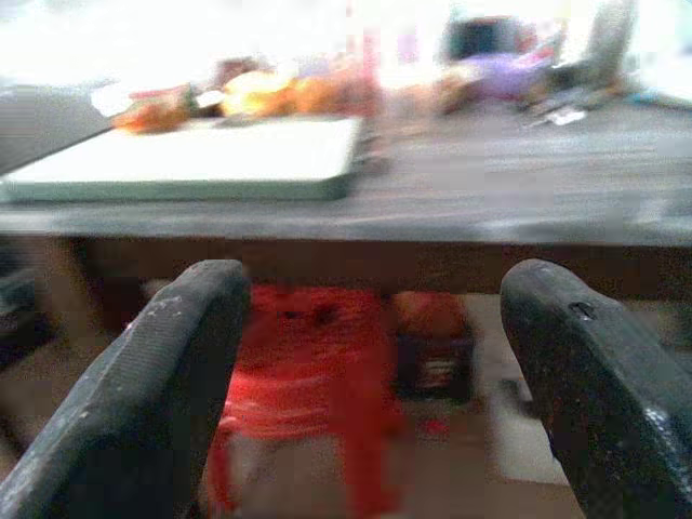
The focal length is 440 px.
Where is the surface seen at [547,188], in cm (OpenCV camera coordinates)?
(19.9, -7.0, 43.6)

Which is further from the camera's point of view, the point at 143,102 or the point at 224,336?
the point at 143,102

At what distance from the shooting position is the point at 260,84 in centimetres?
71.0

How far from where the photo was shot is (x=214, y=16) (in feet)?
2.938

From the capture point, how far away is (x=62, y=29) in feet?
3.185

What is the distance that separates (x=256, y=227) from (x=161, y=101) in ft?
1.067

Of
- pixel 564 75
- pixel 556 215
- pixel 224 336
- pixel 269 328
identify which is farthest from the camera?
pixel 564 75

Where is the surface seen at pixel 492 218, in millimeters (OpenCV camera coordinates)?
(125, -34, 380)

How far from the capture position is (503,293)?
0.331ft

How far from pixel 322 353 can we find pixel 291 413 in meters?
0.092

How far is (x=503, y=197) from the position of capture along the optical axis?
0.422 meters

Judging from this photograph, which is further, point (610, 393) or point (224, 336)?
point (224, 336)

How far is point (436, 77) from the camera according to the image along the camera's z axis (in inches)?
27.89

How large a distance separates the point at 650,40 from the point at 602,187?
1.365 feet

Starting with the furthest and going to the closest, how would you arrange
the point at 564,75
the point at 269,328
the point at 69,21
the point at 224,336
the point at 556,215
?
the point at 69,21 → the point at 564,75 → the point at 269,328 → the point at 556,215 → the point at 224,336

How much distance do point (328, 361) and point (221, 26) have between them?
728mm

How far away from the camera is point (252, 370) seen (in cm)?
60.3

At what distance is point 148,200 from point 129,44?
2.419 ft

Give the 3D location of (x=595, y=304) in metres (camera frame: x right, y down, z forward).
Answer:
(0.042, 0.008, 0.074)

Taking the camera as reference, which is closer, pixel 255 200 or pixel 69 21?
pixel 255 200

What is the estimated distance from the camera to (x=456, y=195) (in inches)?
16.96

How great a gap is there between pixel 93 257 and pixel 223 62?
0.594m

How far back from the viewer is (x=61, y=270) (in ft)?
1.532
